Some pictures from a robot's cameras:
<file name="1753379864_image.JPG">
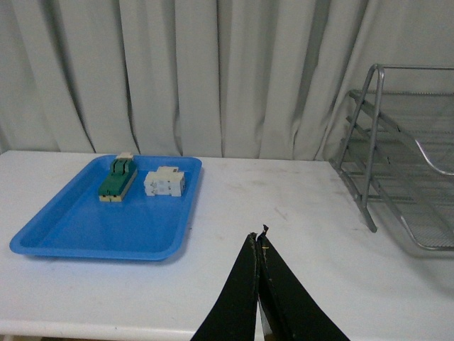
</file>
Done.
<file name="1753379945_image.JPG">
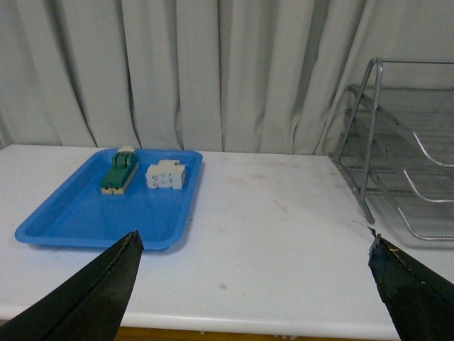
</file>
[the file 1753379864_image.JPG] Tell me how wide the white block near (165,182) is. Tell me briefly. Looks like 82 mm.
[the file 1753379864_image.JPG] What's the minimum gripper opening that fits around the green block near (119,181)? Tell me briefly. Maybe 54 mm.
